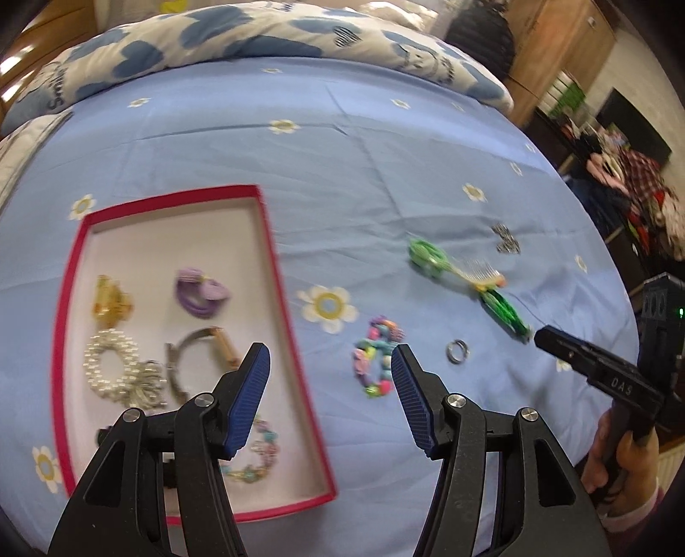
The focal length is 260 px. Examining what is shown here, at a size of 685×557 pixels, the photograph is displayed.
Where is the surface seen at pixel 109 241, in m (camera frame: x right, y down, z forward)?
(-0.238, -0.044, 0.209)

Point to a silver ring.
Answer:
(457, 351)

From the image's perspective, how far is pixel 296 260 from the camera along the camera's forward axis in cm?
25.0

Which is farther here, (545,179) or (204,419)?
(545,179)

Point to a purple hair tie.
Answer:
[201, 291]

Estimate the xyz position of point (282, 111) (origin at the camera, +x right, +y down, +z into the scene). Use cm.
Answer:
(-8.3, -29.5, 38.5)

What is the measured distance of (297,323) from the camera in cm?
21.8

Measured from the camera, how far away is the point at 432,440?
64 millimetres

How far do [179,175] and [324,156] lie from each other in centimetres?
19.6

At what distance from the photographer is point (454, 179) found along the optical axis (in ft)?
1.293

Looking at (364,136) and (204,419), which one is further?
(364,136)

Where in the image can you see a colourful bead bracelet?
[377, 355]

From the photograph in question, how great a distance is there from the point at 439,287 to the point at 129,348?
11.94 inches

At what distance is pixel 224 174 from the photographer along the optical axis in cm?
28.7

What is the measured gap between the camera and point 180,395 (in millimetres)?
162

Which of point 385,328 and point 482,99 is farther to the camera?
point 482,99

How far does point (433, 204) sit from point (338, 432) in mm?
308

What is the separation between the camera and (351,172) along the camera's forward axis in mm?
332

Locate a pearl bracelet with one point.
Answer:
[111,368]

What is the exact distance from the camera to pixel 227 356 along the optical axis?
0.168 m

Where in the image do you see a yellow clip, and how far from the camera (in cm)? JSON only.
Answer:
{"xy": [111, 297], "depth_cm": 16.4}

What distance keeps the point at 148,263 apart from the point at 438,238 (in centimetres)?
32.7

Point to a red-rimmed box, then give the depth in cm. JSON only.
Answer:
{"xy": [239, 264], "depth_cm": 23.4}
